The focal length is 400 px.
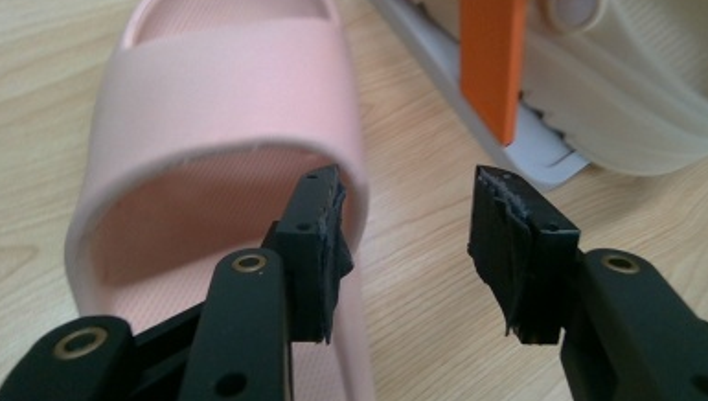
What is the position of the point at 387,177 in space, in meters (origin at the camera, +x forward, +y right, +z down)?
(0.194, 0.016, -0.011)

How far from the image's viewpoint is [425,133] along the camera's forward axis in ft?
0.68

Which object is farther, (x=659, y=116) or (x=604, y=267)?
(x=659, y=116)

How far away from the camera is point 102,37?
7.60 inches

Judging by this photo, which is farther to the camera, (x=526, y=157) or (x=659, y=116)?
(x=526, y=157)

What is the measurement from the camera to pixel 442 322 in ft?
0.57

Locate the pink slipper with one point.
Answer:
[227, 111]

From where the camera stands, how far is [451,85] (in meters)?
0.21

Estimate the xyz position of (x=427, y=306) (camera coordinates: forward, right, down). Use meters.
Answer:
(0.176, 0.033, 0.047)

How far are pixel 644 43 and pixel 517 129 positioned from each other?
0.07 meters

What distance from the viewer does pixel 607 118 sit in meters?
0.18

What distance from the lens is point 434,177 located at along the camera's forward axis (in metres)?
0.20

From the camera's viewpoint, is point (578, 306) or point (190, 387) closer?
point (190, 387)

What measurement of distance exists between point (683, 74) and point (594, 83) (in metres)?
0.06

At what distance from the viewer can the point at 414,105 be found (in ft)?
0.70

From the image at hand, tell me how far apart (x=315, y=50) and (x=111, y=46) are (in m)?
0.11

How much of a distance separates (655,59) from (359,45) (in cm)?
14.0

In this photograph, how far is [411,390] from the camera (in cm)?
16.3
